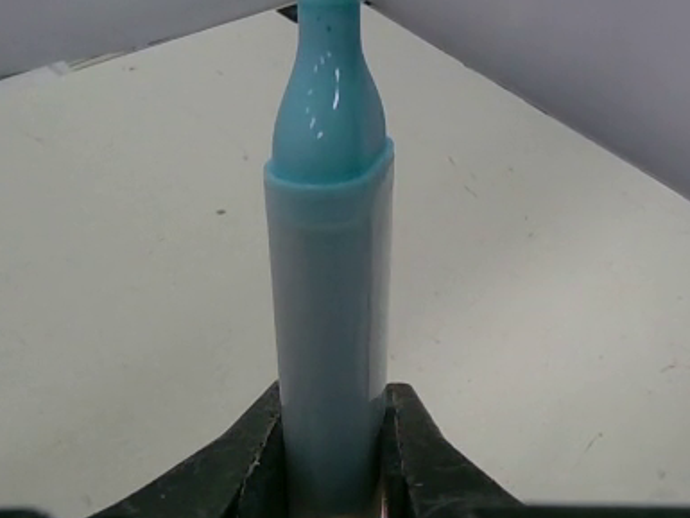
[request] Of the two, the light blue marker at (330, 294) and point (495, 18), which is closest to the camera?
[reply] light blue marker at (330, 294)
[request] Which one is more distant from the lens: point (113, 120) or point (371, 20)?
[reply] point (371, 20)
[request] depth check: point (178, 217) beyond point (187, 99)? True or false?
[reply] False
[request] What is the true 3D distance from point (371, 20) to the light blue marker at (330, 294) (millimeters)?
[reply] 800
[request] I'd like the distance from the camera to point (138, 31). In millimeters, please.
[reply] 740
